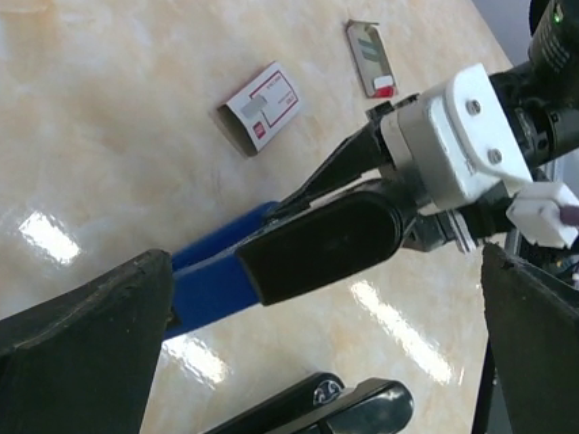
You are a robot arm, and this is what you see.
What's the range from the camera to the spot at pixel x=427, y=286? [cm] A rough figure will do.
About 46 cm.
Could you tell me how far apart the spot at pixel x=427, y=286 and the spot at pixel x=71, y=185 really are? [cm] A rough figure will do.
The distance is about 31 cm.
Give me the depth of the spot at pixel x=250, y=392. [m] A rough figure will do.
It's 0.32 m away.
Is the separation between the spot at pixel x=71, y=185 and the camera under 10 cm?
no
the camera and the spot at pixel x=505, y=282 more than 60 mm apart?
yes
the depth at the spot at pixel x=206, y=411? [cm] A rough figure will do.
The camera is 29 cm from the spot at pixel x=206, y=411.
